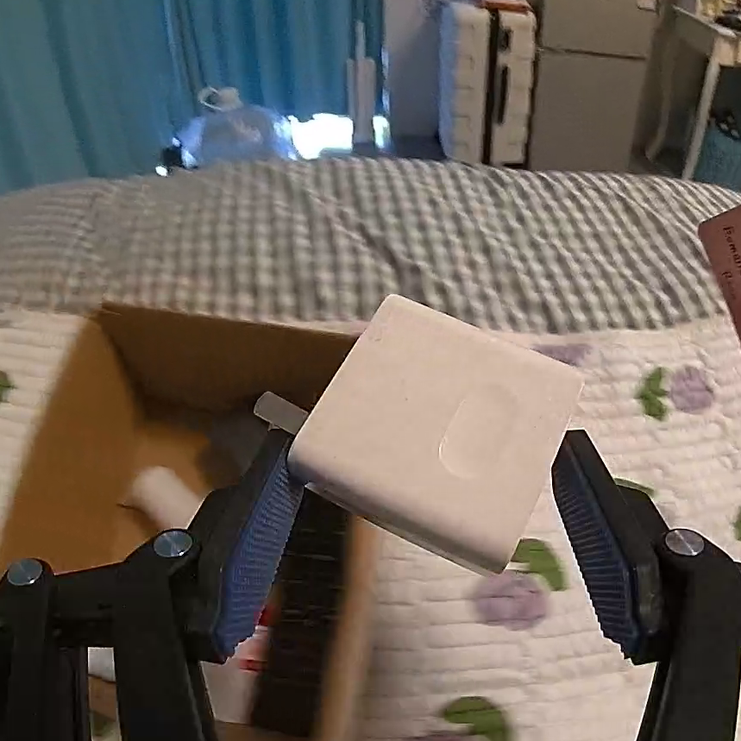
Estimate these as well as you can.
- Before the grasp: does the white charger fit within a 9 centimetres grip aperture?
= yes
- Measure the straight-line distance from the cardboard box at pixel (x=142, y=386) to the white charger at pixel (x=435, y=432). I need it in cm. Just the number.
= 31.1
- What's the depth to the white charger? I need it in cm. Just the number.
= 10.3
